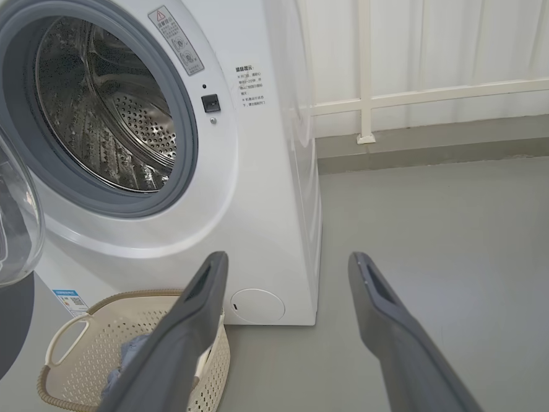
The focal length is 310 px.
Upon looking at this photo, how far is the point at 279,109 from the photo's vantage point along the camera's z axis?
1.216ft

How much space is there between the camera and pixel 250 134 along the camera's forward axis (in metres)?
0.391

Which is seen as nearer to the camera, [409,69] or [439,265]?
[439,265]

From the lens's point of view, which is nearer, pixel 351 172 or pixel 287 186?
pixel 287 186

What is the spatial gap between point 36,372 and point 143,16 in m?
0.704

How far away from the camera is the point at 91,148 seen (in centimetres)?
53.5

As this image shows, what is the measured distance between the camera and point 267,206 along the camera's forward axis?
0.445 m

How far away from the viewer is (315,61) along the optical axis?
1.047m

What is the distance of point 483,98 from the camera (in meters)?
1.072

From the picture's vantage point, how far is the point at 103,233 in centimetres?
54.1

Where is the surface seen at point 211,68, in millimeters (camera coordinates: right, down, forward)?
(-74, -163, 364)

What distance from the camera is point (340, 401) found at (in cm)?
47.0

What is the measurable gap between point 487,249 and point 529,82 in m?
0.646

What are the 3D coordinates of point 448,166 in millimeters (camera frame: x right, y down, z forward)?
(616, -140, 1068)

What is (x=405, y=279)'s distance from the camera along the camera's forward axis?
0.659 m

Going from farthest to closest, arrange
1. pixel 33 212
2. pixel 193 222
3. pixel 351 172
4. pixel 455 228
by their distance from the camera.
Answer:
1. pixel 351 172
2. pixel 455 228
3. pixel 193 222
4. pixel 33 212

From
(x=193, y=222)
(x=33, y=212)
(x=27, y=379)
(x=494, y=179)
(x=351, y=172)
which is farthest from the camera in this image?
(x=351, y=172)

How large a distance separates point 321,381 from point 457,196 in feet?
2.274

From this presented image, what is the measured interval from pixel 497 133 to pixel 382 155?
1.311 feet

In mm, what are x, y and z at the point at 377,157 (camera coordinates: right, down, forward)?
(375, -177, 1108)

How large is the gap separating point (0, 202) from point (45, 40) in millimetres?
246

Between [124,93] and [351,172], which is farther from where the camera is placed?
[351,172]

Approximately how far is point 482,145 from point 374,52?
19.29 inches
